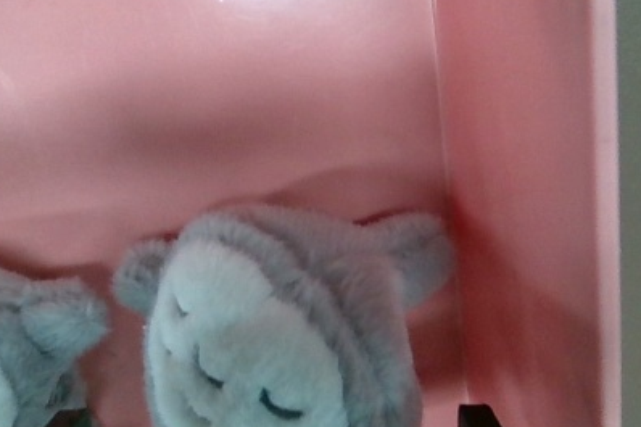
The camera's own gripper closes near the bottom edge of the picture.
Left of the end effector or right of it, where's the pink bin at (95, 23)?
left
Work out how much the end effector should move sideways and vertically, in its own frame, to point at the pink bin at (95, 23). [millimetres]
57 to the left, 108 up
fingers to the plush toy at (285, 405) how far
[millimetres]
16
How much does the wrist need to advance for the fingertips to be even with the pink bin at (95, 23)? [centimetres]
4.1
